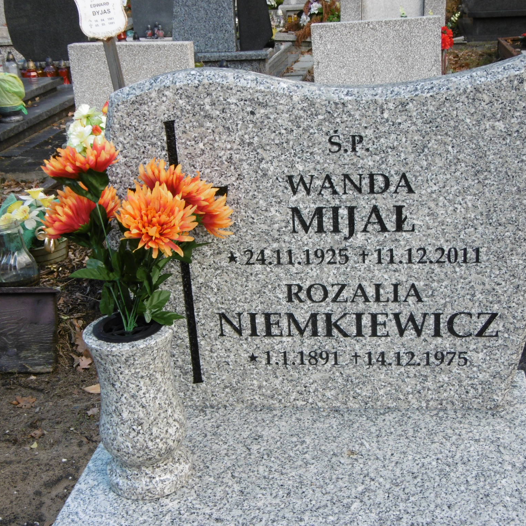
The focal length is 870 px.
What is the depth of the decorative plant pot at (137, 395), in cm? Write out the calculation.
Edge pixels: (112, 315), (140, 499)
Physical span ≈ 31.9 cm
Span in pixels = √((140 - 112)² + (499 - 315)²) = 186 px
Depth = focal length × physical span / span in pixels = 870 × 31.9 / 186 = 149.2 cm
